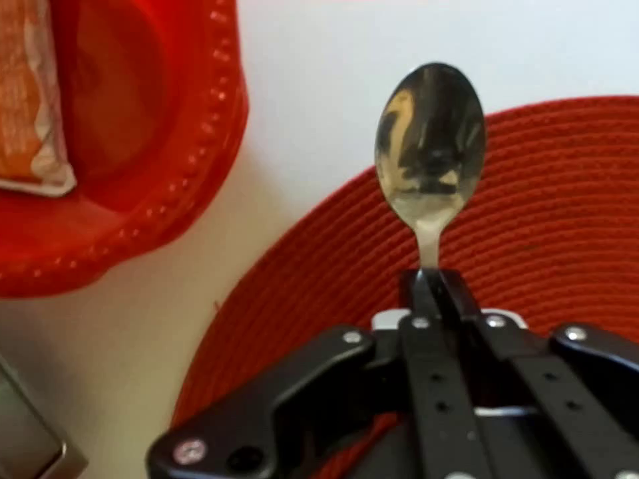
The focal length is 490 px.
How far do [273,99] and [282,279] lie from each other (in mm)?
71

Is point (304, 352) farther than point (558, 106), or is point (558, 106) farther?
point (558, 106)

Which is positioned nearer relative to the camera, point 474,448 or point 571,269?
point 474,448

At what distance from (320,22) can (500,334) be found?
0.434ft

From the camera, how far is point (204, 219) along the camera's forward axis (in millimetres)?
197

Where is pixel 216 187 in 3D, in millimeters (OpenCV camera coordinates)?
(-31, -16, 151)

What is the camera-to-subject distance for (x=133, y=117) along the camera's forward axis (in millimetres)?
191

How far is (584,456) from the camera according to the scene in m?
0.072

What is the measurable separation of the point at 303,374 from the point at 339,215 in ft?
0.319

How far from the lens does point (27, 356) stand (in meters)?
0.206

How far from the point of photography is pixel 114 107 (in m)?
0.190

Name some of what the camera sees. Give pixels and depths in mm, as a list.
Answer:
- round red mat (596, 240): 191 mm
- red bowl (200, 154): 146 mm
- wrapped packet (16, 99): 178 mm
- metal spoon (430, 143): 154 mm

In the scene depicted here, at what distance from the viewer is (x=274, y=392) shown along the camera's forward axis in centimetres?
10.0

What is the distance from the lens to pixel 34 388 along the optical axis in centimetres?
20.8

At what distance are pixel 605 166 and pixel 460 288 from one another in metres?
0.091

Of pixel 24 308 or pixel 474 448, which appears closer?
pixel 474 448

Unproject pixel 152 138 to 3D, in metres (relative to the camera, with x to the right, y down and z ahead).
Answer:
(-0.063, -0.039, 0.191)

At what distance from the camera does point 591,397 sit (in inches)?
3.50
